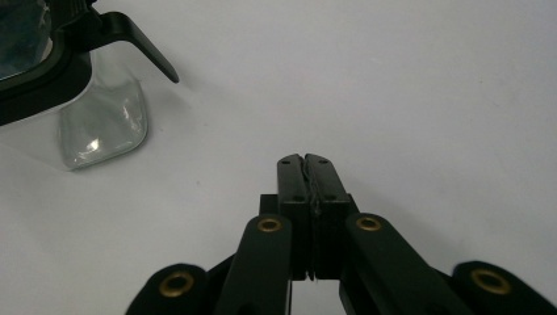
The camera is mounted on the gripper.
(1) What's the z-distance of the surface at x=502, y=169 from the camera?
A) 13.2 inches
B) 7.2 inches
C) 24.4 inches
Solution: B
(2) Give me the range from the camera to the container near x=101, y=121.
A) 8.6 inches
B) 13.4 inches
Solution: A
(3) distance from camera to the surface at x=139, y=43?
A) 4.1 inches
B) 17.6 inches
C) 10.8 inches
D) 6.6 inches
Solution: D
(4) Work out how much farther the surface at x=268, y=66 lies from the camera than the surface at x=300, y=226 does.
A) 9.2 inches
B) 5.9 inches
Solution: B
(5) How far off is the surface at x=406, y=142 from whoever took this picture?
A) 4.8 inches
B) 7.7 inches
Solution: B
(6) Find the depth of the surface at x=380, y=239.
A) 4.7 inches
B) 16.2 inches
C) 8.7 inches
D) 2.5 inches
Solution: D
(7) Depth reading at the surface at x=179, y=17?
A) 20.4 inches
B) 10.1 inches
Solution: B
